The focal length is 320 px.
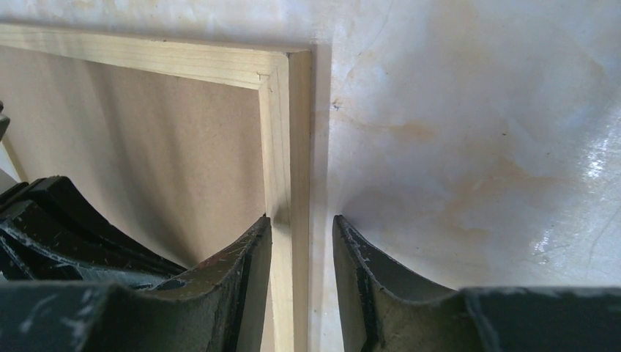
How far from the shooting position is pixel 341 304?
0.378 ft

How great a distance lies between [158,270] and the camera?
0.708 feet

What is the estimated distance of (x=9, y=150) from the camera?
1.293 feet

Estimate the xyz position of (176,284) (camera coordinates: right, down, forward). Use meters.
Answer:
(-0.031, 0.024, 0.072)

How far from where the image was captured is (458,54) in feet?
0.318

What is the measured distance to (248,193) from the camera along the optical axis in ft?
0.562

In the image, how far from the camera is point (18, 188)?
0.632 feet

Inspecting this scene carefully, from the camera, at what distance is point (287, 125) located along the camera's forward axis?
122 mm

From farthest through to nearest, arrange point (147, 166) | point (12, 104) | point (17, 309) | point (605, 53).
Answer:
point (12, 104) > point (147, 166) > point (605, 53) > point (17, 309)

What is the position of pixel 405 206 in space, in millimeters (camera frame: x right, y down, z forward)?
(38, 11, 127)

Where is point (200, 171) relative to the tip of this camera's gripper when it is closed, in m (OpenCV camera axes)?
(-0.062, -0.025, 0.039)

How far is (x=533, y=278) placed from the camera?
111 mm

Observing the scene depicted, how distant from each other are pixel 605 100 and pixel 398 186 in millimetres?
65

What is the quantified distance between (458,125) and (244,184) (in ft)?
0.355

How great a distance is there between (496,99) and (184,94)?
13.9 centimetres

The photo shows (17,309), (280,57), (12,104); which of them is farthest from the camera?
(12,104)

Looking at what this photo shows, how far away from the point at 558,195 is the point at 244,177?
0.133 metres

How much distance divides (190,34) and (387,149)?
110 mm

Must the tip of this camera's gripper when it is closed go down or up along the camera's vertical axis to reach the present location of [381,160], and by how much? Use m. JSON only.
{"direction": "up", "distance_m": 0.027}

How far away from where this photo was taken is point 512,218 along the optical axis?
0.107 meters

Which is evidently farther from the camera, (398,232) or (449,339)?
(398,232)

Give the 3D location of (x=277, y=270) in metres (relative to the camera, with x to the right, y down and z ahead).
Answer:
(-0.018, 0.048, 0.167)

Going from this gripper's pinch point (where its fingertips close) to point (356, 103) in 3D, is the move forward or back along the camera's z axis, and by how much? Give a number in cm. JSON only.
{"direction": "back", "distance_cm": 2.8}

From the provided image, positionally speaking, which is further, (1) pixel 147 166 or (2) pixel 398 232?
(1) pixel 147 166

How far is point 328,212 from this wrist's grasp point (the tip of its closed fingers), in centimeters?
1.3

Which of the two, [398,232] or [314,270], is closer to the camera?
[398,232]

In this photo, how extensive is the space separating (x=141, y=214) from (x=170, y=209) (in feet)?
0.167
